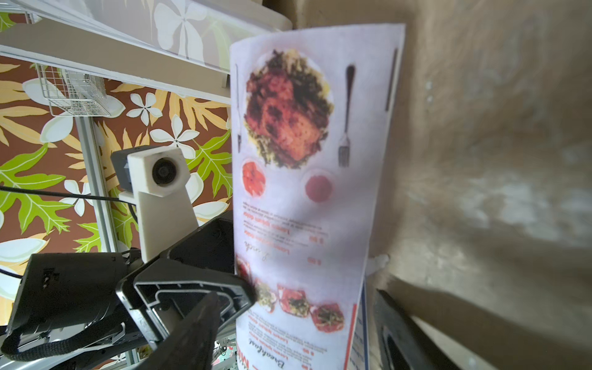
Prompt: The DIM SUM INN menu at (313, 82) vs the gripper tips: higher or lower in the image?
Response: Higher.

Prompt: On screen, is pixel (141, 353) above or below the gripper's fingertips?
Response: Below.

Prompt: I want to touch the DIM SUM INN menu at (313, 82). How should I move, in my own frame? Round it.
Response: 1cm right; 8cm up; 2cm forward.

